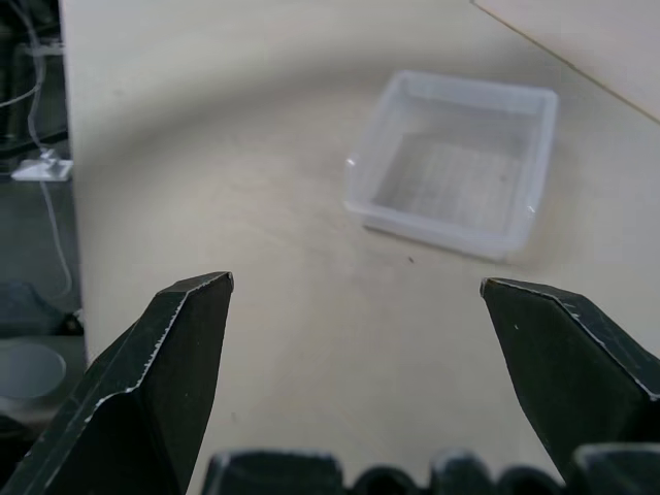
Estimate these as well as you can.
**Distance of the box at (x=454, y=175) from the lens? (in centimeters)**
26.7 cm

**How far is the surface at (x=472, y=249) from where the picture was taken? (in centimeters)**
23.3 cm

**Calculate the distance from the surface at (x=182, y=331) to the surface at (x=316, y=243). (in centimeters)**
18.0 cm

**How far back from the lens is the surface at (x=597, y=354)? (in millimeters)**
65 mm

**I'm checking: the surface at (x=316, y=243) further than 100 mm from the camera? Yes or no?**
yes

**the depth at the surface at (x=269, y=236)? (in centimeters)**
25.4 cm

